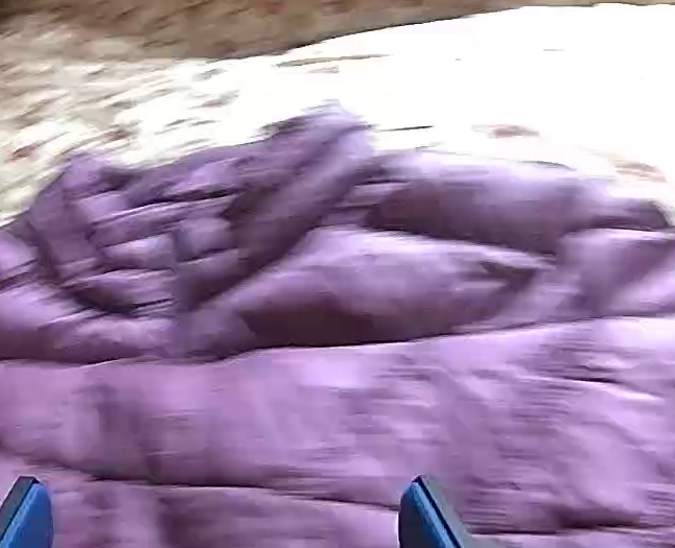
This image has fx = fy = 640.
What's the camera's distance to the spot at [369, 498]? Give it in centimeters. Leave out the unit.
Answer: 16.8
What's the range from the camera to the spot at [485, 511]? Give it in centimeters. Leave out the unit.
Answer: 16.1
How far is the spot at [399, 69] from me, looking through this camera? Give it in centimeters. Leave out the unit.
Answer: 48.8
